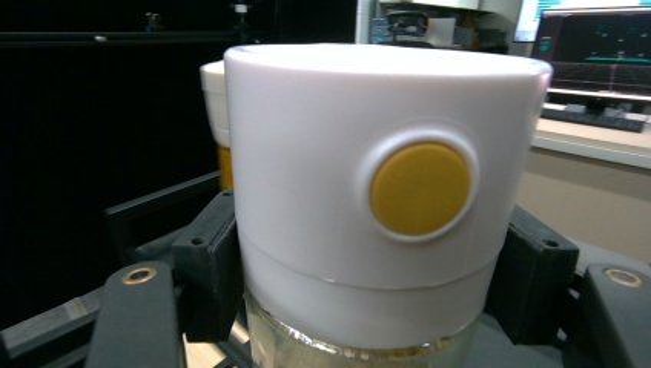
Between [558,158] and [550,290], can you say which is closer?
[550,290]

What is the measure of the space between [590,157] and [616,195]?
0.164 m

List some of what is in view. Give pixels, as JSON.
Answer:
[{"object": "jar", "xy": [384, 184]}]

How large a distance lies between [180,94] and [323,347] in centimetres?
140.2

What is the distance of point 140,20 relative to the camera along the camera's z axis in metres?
1.127

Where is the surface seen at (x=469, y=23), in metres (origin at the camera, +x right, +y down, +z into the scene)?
(1.671, -1.858, 3.841)

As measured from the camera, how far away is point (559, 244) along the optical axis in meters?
0.068

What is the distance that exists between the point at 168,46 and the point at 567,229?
168.2 cm

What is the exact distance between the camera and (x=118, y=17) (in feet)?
3.532

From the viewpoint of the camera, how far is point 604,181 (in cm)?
118.9

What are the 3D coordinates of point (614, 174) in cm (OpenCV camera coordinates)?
(101.9, -3.5, 116.3)

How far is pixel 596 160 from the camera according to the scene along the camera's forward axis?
1.183 m

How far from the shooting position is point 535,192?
1329 mm

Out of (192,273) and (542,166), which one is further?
(542,166)

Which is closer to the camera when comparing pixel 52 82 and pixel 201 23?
pixel 52 82

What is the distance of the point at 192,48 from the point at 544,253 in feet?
4.742

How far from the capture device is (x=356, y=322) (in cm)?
6.1

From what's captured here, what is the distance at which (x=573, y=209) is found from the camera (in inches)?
50.16
